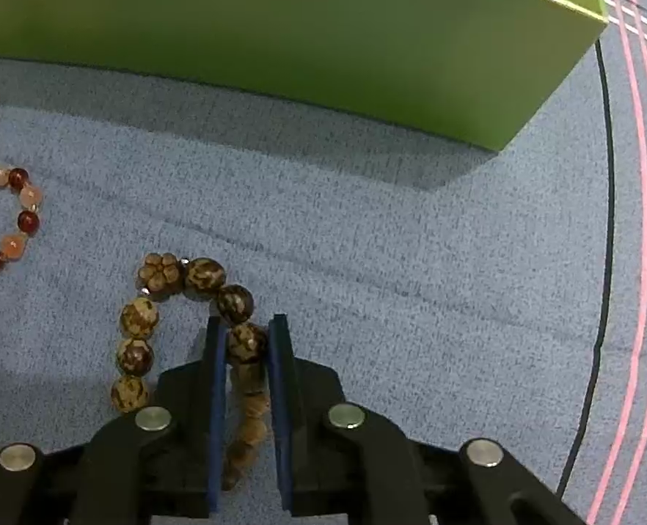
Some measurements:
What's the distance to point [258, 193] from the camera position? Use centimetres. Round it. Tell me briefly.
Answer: Around 14 centimeters.
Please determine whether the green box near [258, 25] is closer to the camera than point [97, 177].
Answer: yep
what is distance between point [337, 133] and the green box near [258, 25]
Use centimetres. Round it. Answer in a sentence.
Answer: It comes to 5 centimeters.
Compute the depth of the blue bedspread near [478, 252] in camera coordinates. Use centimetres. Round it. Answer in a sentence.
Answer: The blue bedspread near [478, 252] sits about 14 centimeters away.
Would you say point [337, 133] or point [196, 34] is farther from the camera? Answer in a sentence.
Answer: It's point [337, 133].
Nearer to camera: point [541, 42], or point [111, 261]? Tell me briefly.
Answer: Point [541, 42], it seems.
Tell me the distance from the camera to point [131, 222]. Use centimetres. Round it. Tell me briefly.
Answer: 14 centimeters.
